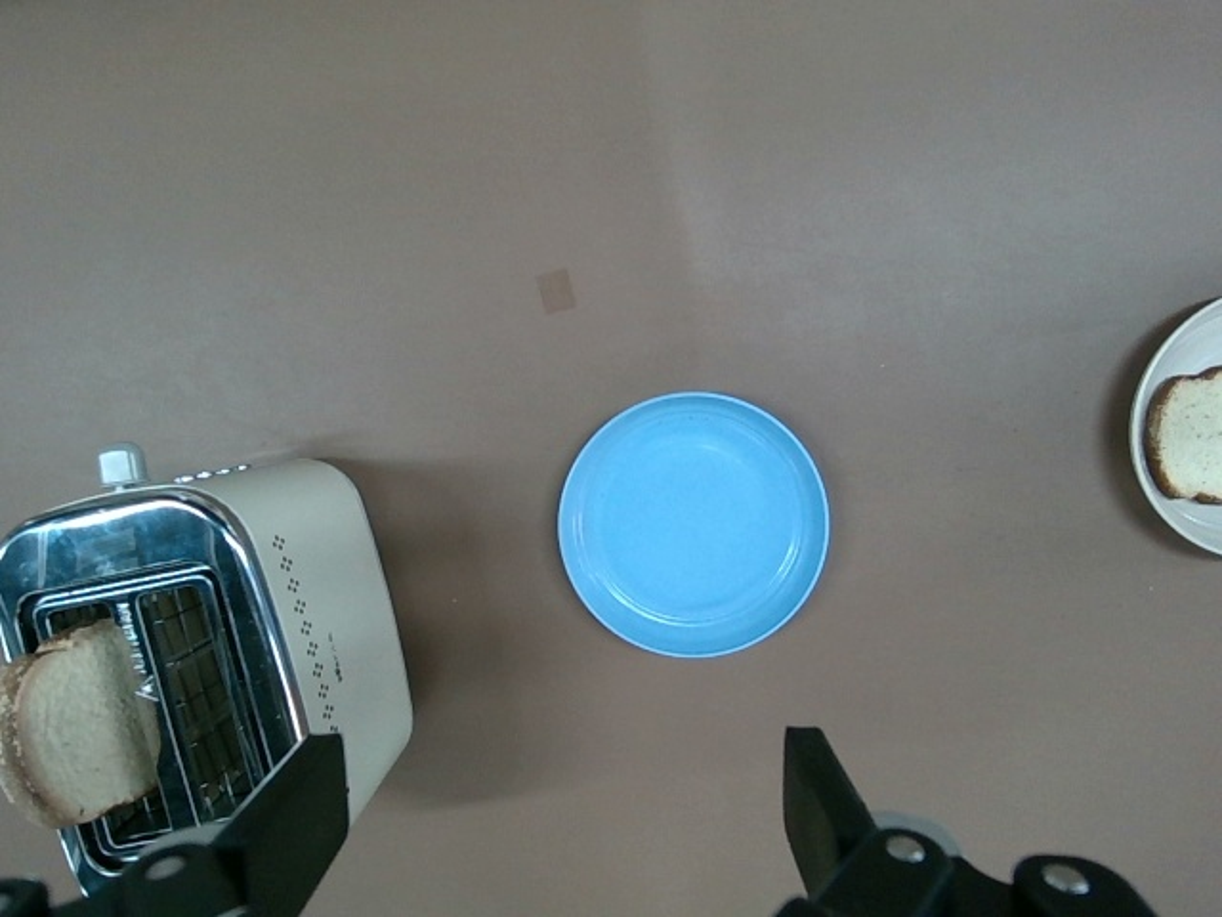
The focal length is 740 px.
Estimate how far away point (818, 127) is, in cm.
53.3
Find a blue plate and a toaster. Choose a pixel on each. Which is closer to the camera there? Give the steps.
Blue plate: pixel (695, 522), depth ≈ 55.9 cm
Toaster: pixel (335, 612), depth ≈ 47.3 cm
Compare the depths: 47.3 < 55.9
Answer: toaster
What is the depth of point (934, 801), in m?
0.584
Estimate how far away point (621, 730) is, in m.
0.587
